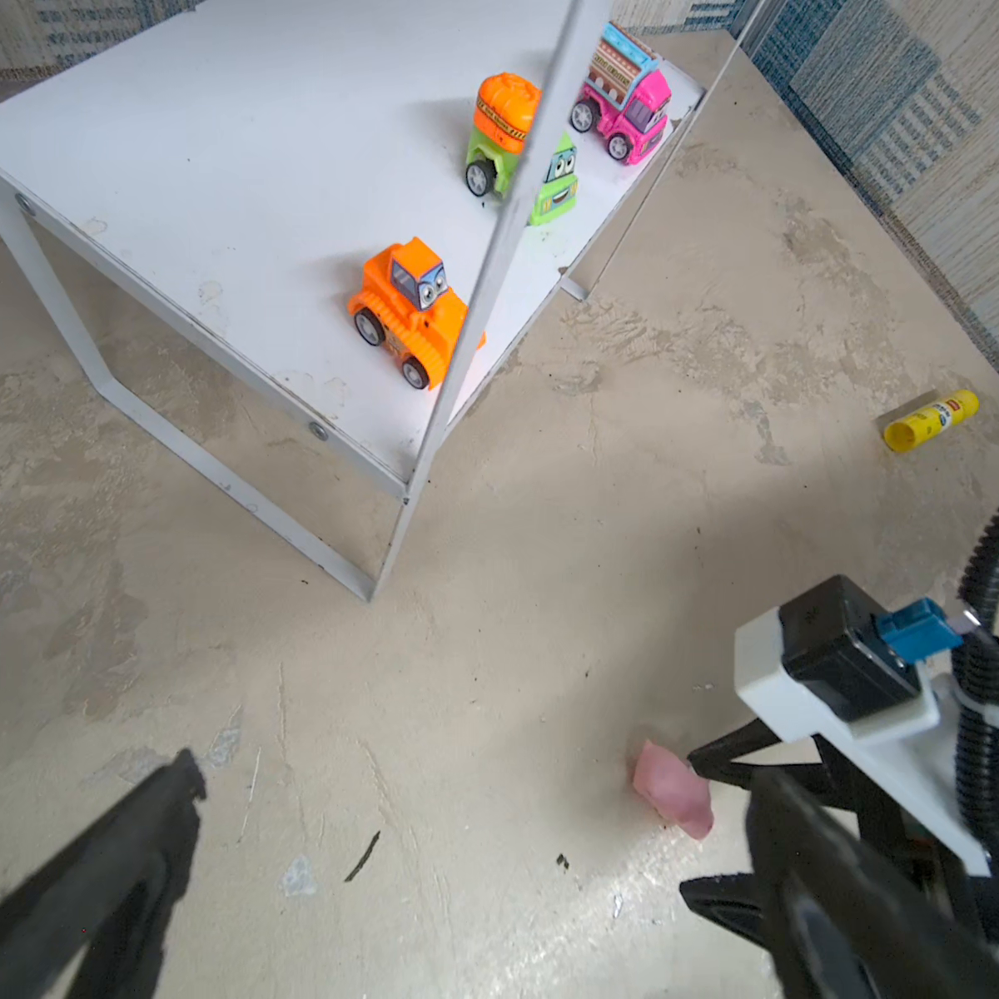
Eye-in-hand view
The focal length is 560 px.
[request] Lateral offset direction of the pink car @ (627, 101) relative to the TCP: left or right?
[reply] Right.
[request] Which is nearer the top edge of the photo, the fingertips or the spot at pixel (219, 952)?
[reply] The fingertips.
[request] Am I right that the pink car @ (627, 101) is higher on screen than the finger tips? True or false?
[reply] True.
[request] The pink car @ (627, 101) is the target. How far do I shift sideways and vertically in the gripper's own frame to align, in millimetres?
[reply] 74 millimetres to the right and 119 millimetres up.
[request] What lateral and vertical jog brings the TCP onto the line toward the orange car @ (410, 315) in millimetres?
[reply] 18 millimetres to the left and 51 millimetres up.
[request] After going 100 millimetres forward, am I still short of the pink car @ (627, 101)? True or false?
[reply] True.
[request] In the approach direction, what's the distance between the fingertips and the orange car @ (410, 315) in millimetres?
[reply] About 126 millimetres.
